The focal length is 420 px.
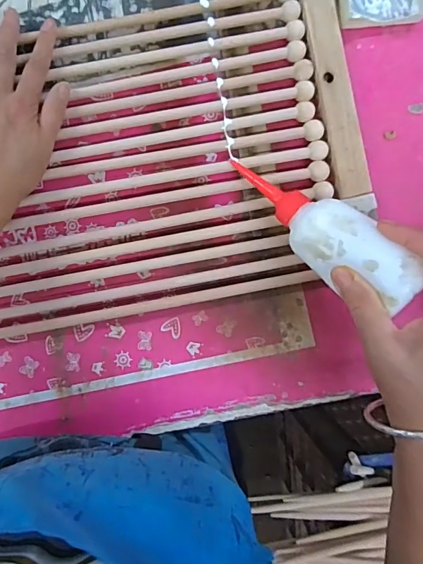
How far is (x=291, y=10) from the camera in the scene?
38.7 cm

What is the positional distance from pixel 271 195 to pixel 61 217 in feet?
0.656

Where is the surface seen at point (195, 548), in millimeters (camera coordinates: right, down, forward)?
(-13, 145, 248)

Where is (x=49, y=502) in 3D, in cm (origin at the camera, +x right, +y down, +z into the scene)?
(-9.7, 12.6, 24.0)

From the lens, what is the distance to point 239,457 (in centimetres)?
114.5

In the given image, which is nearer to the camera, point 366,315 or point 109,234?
point 366,315

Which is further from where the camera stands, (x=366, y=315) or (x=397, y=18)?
(x=397, y=18)

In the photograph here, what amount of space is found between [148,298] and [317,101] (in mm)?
247

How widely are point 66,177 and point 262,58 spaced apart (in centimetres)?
22.1

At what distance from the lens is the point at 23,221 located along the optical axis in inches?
15.00

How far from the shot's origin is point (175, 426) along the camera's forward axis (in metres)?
0.426

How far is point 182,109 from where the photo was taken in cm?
39.5

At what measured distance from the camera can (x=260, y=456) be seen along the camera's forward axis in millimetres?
1135

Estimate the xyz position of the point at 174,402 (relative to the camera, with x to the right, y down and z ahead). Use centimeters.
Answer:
(-4.3, 11.4, 42.2)

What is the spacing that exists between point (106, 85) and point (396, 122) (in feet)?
0.923

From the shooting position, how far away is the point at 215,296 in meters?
0.417

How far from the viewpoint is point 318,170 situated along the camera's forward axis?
0.404 metres

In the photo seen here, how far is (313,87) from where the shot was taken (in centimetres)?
39.7

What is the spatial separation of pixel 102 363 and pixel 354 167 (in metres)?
0.303

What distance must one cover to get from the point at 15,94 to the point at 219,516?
14.38 inches
